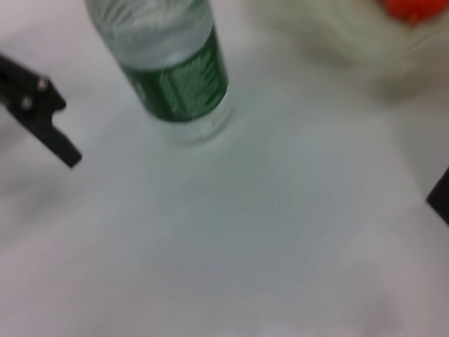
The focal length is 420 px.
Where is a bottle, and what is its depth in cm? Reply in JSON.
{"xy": [163, 41], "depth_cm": 21.1}
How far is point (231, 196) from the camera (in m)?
0.268
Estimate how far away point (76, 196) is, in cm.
28.5
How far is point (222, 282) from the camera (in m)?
0.245
